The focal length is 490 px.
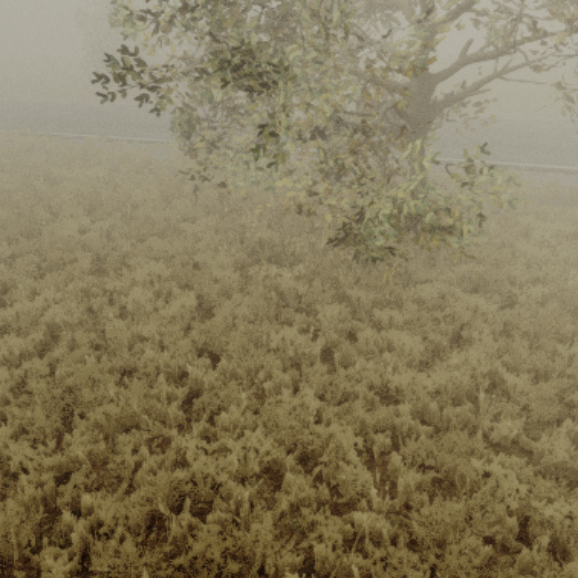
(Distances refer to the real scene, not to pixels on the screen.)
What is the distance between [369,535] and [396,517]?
1.43ft

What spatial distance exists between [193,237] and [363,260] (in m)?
3.81

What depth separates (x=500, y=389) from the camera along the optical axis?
293 inches

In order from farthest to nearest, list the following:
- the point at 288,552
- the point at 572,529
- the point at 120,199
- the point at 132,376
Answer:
1. the point at 120,199
2. the point at 132,376
3. the point at 572,529
4. the point at 288,552

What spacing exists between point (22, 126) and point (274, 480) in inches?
848

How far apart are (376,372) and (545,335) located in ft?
9.20

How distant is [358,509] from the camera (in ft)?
18.7

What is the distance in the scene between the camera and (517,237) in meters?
10.6

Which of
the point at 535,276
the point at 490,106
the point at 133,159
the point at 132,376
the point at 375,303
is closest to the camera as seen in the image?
the point at 132,376

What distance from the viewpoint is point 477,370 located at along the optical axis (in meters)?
7.20

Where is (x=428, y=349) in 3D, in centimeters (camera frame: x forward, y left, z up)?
(795, -210, -88)

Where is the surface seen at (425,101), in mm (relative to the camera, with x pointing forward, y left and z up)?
(9814, -2692, 3781)

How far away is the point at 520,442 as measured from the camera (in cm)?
660

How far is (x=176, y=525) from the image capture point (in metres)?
5.22

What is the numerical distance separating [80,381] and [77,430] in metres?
0.70

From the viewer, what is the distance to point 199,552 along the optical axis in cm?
469

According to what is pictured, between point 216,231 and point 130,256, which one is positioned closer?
point 130,256

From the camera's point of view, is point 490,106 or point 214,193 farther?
point 490,106

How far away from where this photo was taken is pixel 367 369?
7356mm

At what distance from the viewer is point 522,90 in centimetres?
2605

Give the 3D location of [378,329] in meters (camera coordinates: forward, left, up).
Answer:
(8.58, -1.45, -0.63)

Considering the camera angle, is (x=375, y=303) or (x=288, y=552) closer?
(x=288, y=552)

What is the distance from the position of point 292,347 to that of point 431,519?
303 centimetres
